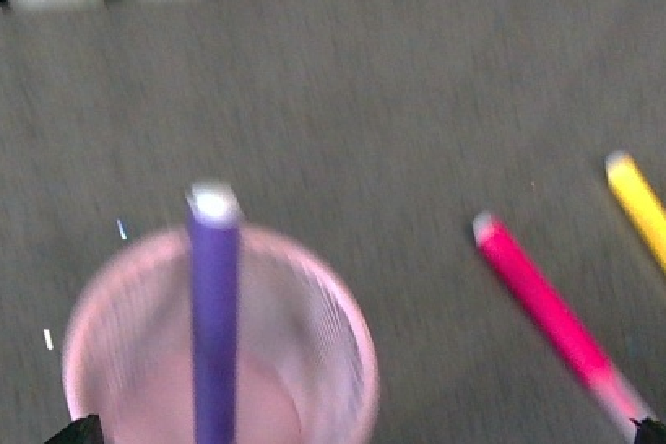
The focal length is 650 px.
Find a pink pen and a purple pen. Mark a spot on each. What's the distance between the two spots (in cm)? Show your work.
Pink pen: at (570, 339), depth ≈ 32.6 cm
Purple pen: at (213, 202), depth ≈ 18.7 cm
Gap in the image plane ≈ 16.8 cm
Depth gap = 32.6 - 18.7 = 13.9 cm
Distance = √(gap in the image plane² + depth gap²) = √(16.8² + 13.9²) = 21.8 cm
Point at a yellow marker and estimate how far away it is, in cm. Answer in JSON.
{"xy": [639, 202], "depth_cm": 37.8}
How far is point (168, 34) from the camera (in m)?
0.385
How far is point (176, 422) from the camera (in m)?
0.271
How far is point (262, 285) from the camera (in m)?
0.218
